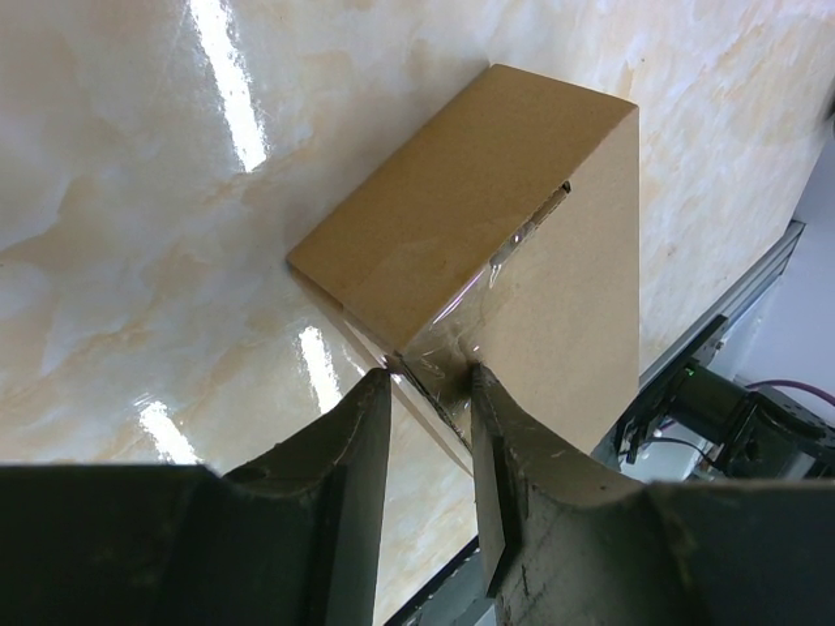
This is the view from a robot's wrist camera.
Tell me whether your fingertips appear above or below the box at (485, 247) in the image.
below
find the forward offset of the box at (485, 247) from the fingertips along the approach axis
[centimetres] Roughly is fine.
approx. 1cm
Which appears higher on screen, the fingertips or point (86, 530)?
the fingertips
